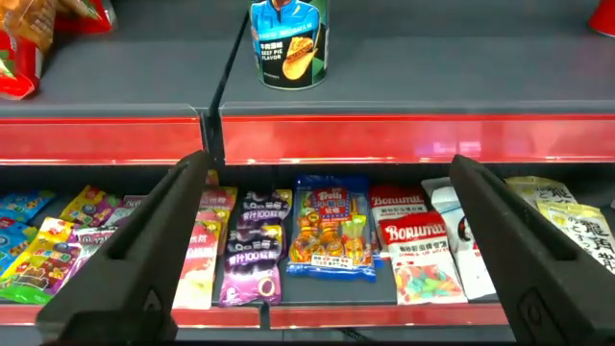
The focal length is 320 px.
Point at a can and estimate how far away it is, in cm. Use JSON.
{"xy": [289, 27], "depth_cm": 23.7}
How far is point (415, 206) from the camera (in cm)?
65.3
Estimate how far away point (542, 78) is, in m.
0.281
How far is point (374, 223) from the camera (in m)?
0.637
